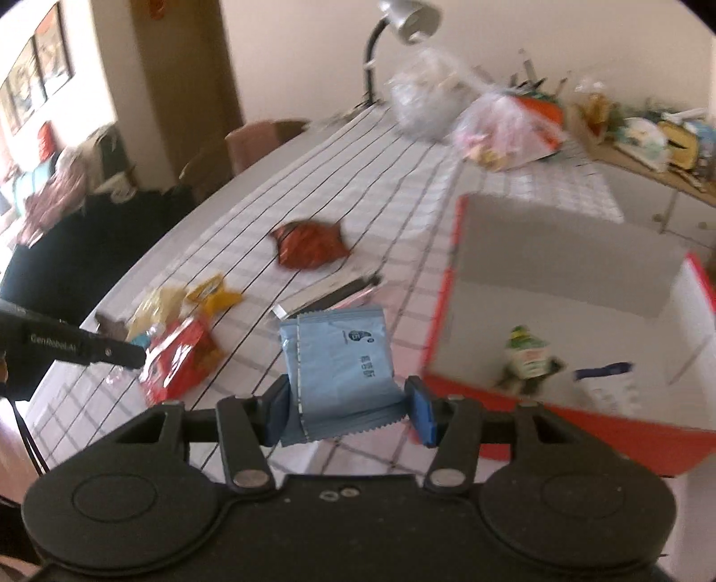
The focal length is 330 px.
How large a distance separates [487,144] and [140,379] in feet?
2.217

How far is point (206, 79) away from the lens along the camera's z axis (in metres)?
1.960

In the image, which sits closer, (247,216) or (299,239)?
(299,239)

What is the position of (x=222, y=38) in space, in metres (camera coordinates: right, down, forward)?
(-1.037, -2.133, 1.868)

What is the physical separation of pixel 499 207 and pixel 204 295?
13.11 inches

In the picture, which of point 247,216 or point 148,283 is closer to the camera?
point 148,283

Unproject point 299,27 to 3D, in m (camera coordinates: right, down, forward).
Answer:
(-0.191, -0.999, 0.875)

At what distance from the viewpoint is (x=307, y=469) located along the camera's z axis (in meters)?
0.235

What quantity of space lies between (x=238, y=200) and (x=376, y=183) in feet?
0.839

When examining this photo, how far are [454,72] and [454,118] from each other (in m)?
0.142

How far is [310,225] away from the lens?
38.2 cm

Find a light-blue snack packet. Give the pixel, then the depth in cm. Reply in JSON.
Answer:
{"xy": [341, 357], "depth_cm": 13.7}

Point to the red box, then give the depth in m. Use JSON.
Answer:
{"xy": [625, 437], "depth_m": 0.135}

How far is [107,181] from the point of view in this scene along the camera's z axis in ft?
4.801

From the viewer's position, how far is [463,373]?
0.283m

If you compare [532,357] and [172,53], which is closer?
[532,357]

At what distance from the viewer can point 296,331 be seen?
0.146 meters

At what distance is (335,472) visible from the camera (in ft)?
0.764

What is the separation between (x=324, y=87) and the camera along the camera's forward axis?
1.036 meters
